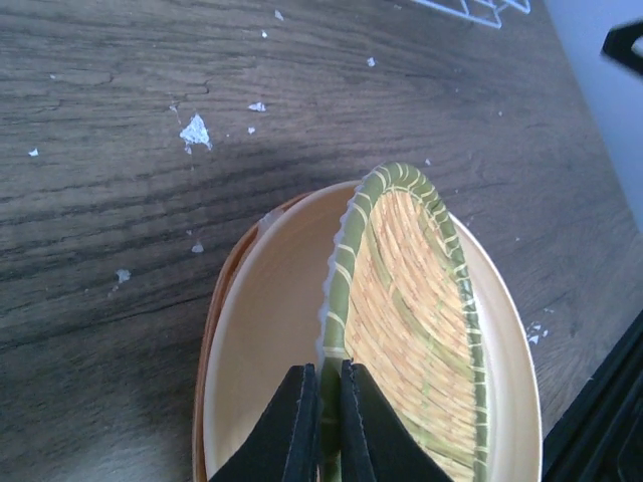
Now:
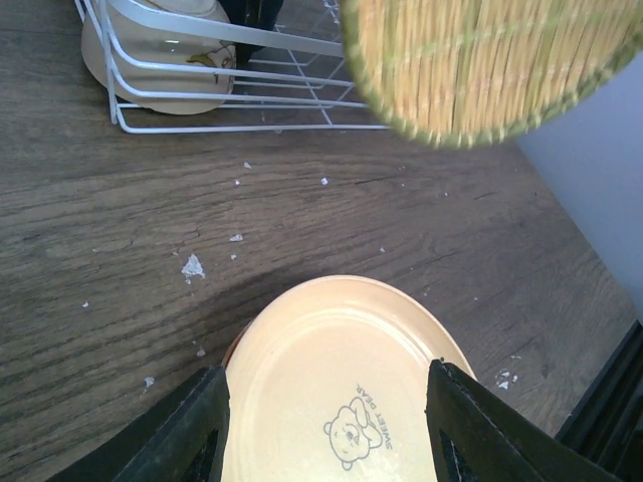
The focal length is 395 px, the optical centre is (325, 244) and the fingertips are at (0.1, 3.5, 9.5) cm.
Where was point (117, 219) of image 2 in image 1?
[90, 40]
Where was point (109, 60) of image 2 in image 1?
out of view
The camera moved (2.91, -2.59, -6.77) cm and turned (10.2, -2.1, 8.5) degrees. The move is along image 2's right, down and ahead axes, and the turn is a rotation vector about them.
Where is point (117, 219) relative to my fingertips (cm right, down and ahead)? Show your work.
Match in image 1: (90, 40)
Lens distortion: small
With the camera's turn undone = (90, 40) rotated by (-10.2, 2.1, -8.5) degrees = (103, 157)
Parallax in y = 157 - 219 = -62 px
Pixels from centre = 157 - 244 = -87 px
Depth = (focal length * move down - pixels from centre * move ahead) / parallax = (395 * (-2.59) - (-87) * (-6.77)) / (-62) = (-1023.05 - 588.99) / (-62) = -1612.04 / (-62) = 26.0 cm
Right of the camera ≈ -13.9 cm
Down from the camera ≈ -1.7 cm
Offset = (right, down, depth) - fingertips = (-13.9, -1.7, 26.0) - (0.1, 3.5, 9.5) = (-14.0, -5.2, 16.5) cm
If I closed now, would that point be between the fingertips? no
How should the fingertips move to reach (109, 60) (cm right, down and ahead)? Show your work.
Match in image 1: out of view, so can't triangulate
Estimated depth ≈ 24.7 cm
Right of the camera ≈ -13.7 cm
Down from the camera ≈ -11.7 cm
Offset = (right, down, depth) - fingertips = (-13.7, -11.7, 24.7) - (0.1, 3.5, 9.5) = (-13.8, -15.2, 15.2) cm
If I closed now, would that point be between the fingertips? no
